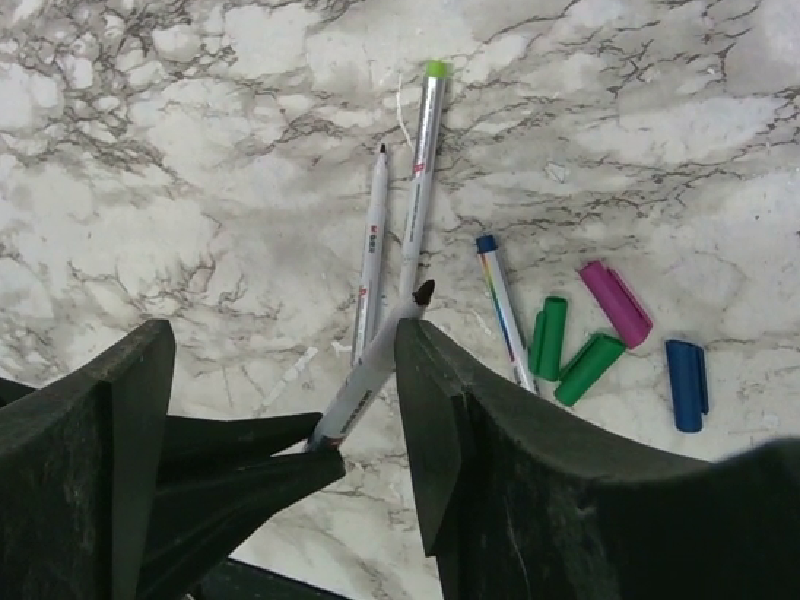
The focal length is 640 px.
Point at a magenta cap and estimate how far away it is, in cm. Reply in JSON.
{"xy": [618, 304], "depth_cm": 28.5}
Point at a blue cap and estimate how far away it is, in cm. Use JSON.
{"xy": [686, 386], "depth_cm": 27.8}
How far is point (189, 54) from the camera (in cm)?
39.3
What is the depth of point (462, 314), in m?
0.335
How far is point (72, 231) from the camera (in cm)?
48.3
